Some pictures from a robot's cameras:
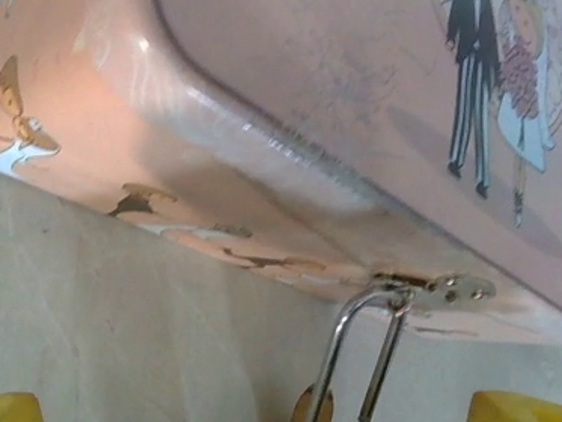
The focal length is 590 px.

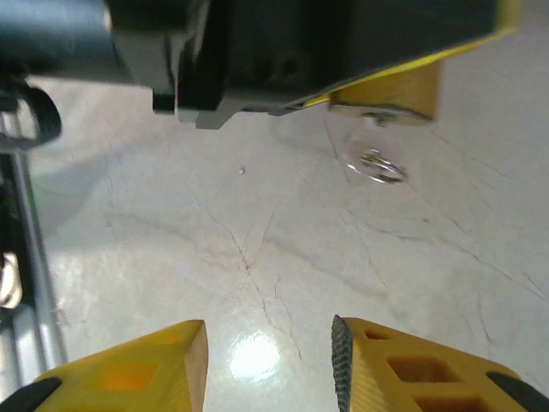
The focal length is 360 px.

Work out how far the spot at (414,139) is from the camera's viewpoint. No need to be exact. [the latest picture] 6 inches
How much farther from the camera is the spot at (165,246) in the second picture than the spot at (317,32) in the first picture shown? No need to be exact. 4 inches
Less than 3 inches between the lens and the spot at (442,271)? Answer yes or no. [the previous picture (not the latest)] no
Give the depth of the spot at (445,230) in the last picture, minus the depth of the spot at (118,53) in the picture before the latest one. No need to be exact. 2 inches
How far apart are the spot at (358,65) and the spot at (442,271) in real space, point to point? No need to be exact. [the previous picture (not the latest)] 3 inches
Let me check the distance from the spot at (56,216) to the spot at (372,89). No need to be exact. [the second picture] 11 inches
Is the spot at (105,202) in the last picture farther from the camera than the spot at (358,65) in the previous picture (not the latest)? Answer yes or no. yes
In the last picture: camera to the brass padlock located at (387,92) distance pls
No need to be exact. 4 inches
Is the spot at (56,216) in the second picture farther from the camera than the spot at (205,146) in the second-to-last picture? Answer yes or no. yes
